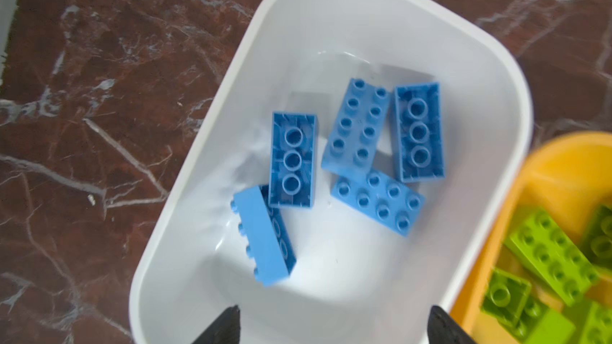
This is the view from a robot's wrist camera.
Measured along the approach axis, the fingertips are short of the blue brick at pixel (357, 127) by 4 inches.
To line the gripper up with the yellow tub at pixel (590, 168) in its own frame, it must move 1 inch up.
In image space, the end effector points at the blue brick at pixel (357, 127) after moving up.
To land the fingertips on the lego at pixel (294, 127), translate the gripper 1 inch left, 2 inches up and 4 inches forward.
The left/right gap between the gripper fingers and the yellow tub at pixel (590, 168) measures 7 inches right.
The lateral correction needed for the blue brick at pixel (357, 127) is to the right.
